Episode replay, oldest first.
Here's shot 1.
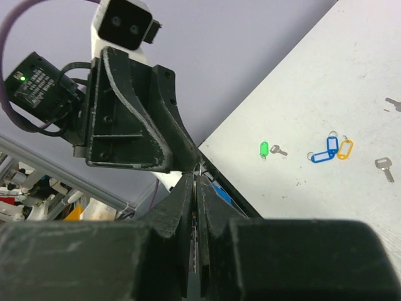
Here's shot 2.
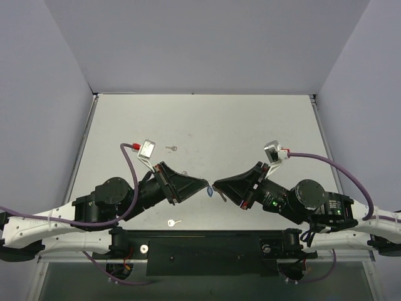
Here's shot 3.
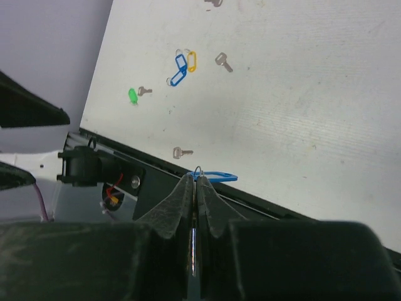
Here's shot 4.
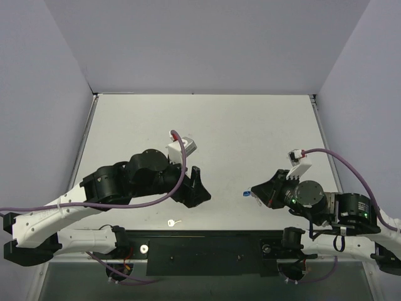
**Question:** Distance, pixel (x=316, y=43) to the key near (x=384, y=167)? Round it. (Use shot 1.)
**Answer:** Around 49 cm.

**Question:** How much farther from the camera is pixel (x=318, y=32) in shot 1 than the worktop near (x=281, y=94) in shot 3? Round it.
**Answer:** 37 cm.

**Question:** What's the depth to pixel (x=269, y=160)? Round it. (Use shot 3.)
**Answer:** Around 42 cm.

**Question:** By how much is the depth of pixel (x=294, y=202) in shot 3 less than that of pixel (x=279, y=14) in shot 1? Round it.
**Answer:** 42 cm.

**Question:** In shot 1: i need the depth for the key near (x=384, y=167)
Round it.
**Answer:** Around 45 cm.

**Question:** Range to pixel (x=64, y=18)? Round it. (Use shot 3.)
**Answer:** Around 71 cm.

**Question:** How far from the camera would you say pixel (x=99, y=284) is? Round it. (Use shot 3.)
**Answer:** Around 3 cm.

